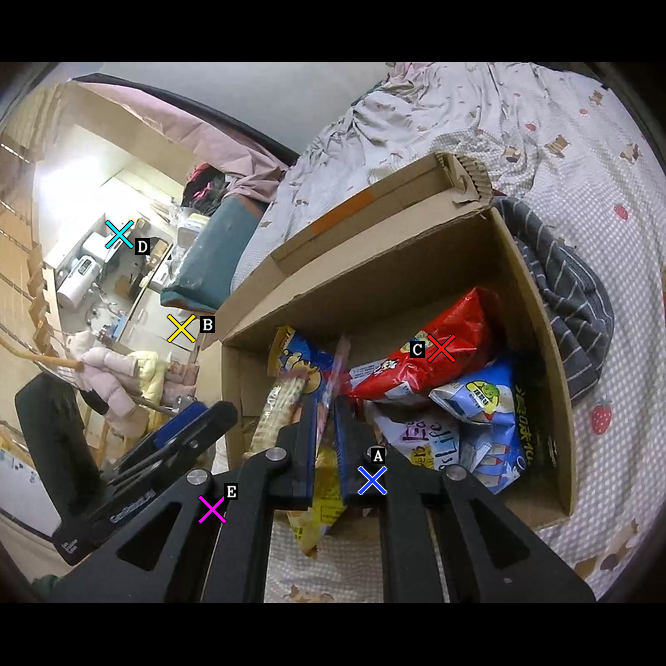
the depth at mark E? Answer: 2.4in
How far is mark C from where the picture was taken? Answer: 5.1in
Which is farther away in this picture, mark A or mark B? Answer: mark B
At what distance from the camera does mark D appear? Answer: 84.0in
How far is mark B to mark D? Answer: 58.0in
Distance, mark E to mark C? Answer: 5.1in
